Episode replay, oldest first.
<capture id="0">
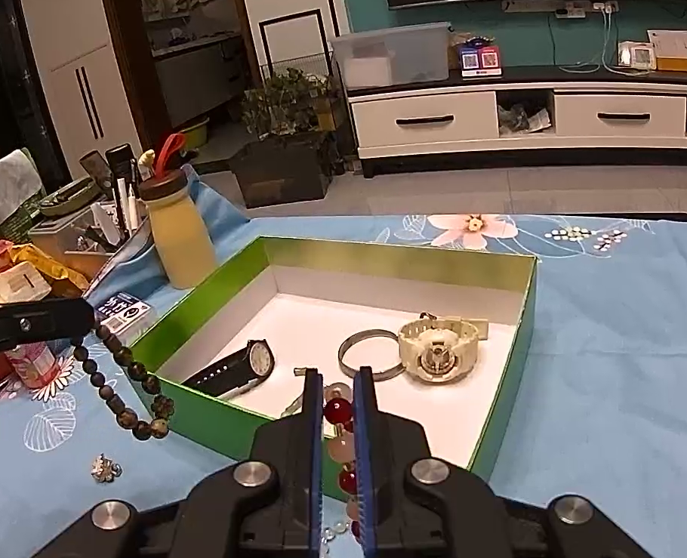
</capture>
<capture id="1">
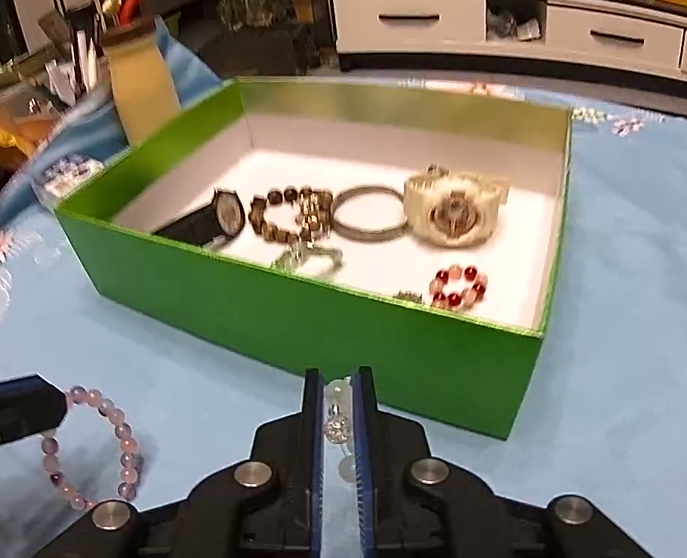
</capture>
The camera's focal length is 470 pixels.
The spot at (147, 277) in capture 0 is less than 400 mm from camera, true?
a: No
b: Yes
a
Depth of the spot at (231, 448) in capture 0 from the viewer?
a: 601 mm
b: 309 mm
b
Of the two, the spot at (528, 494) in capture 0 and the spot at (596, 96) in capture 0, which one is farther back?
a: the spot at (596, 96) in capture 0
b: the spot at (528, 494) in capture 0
a
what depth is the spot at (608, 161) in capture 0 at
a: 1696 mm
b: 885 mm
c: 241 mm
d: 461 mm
a
